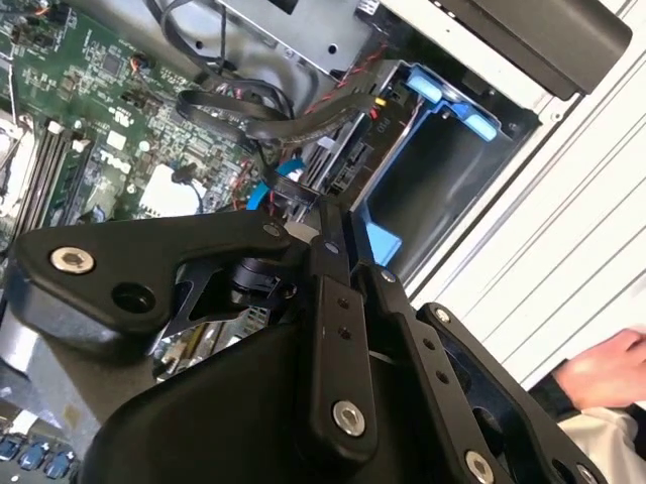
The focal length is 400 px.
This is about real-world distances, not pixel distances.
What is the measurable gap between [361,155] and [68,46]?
26.0cm

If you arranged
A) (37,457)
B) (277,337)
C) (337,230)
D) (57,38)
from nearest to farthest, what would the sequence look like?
(277,337) → (337,230) → (57,38) → (37,457)

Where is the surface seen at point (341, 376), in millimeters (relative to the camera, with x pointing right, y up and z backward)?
(4, -26, -75)

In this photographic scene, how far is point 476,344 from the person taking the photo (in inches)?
4.48

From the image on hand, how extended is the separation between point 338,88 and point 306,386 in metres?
0.209

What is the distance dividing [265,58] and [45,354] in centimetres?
29.5

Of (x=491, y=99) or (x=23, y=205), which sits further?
(x=23, y=205)

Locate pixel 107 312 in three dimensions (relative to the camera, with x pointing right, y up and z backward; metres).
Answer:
(-0.036, -0.012, -0.067)

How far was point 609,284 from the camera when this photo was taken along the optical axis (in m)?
0.397

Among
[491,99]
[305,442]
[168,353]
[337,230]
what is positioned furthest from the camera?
[168,353]

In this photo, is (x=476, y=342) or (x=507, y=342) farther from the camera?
(x=507, y=342)

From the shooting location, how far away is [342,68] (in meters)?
0.232

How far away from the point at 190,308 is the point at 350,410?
0.176 ft

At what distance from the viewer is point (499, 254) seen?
1.259 feet

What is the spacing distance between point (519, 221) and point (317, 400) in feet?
1.166

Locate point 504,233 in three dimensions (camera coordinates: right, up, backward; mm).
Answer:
(172, 6, -374)

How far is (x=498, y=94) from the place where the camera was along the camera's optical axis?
7.09 inches

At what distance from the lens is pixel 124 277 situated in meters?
0.075

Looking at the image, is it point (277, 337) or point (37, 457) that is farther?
point (37, 457)

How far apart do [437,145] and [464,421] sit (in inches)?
9.11

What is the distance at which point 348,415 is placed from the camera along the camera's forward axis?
2.69 inches

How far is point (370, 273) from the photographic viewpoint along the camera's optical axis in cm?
12.8

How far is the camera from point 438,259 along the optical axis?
20.9 cm
